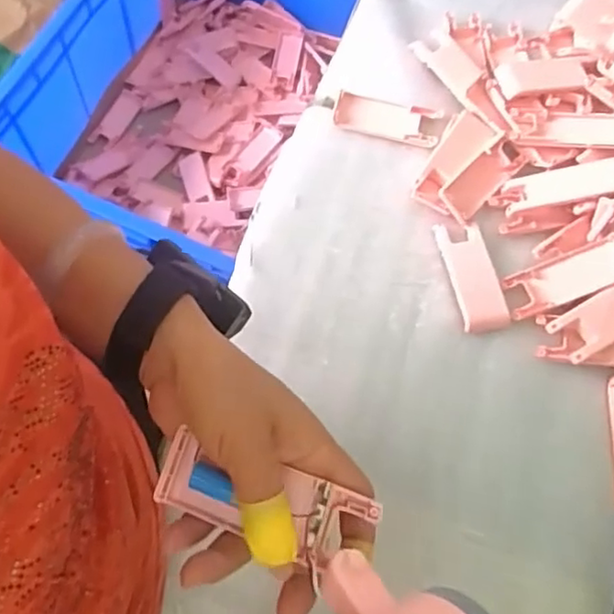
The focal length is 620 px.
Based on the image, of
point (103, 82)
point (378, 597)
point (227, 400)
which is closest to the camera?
point (378, 597)

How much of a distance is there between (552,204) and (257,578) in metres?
0.41

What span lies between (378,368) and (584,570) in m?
0.21

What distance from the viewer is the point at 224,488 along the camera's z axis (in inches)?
12.34

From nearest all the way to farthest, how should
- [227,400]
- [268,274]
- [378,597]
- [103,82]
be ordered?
[378,597] < [227,400] < [268,274] < [103,82]

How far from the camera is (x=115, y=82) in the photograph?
918mm

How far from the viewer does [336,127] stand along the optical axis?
619 millimetres

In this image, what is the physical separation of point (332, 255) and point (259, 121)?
1.335ft

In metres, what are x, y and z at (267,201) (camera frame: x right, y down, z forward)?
(-0.040, -0.105, 0.594)

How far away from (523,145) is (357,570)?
0.47 metres

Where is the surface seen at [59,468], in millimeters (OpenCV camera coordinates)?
(-104, 66, 257)

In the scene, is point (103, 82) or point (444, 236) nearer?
point (444, 236)

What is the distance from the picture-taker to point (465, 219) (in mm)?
595

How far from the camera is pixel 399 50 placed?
25.57 inches

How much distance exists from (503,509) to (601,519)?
72mm

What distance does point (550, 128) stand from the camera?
0.62 metres

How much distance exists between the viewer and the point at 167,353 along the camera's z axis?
309mm

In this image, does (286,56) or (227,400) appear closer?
(227,400)

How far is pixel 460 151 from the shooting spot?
0.61 meters

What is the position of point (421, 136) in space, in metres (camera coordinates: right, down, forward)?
(0.110, -0.172, 0.621)

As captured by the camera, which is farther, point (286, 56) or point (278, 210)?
point (286, 56)

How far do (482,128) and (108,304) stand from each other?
437 millimetres

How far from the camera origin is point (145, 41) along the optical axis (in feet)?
3.05
